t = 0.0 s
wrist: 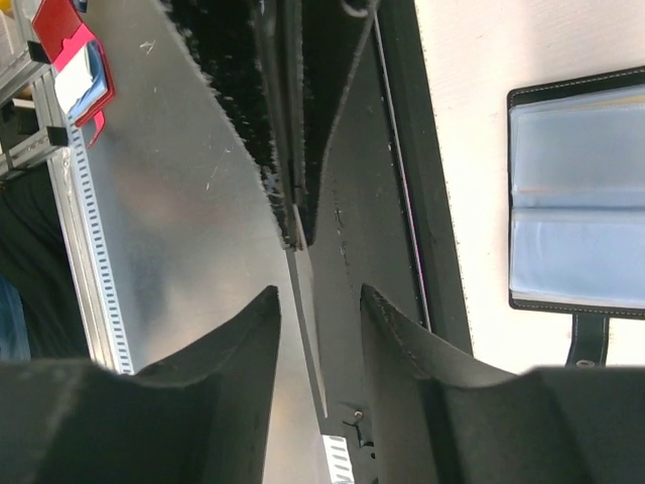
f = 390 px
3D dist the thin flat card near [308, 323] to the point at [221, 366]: 32.6 centimetres
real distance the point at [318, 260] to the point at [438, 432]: 32.7 centimetres
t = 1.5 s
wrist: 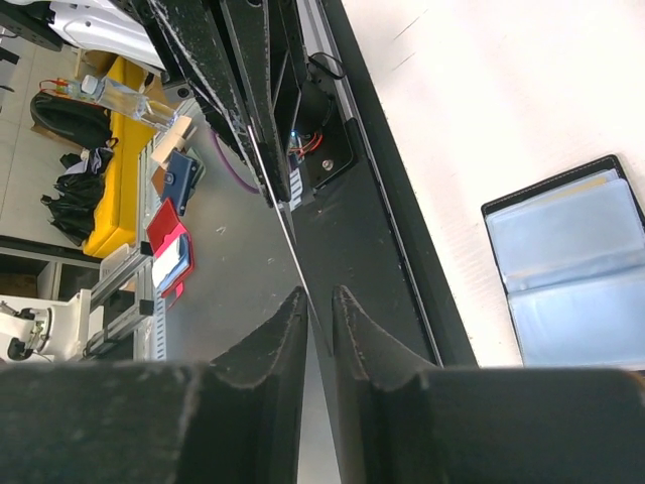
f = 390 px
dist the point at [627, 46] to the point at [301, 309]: 34.6 centimetres
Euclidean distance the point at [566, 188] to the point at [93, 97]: 81.3 centimetres
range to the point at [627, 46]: 29.9 centimetres
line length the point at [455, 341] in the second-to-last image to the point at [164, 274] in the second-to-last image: 37.2 centimetres
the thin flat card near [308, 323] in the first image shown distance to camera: 39.7 centimetres
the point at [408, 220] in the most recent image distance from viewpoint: 39.9 centimetres
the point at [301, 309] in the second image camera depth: 11.9 centimetres
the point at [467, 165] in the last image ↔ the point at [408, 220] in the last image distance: 7.6 centimetres
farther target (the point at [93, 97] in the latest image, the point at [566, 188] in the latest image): The point at [93, 97] in the latest image
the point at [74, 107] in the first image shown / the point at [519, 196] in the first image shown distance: 56.9 centimetres
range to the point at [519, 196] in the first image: 27.8 centimetres
